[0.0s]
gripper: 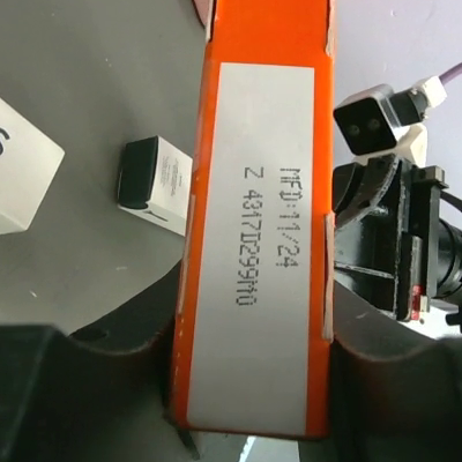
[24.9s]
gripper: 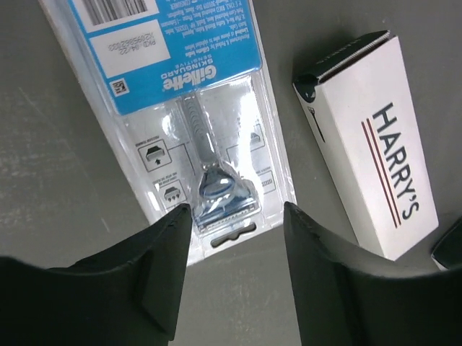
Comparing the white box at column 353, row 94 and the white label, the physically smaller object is the white label.
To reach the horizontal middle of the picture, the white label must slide right.
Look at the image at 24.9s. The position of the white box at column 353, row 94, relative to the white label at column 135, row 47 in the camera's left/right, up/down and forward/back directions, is 11.7 cm to the right, 1.3 cm down and 3.3 cm forward.
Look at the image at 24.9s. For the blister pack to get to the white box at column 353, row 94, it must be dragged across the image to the right.
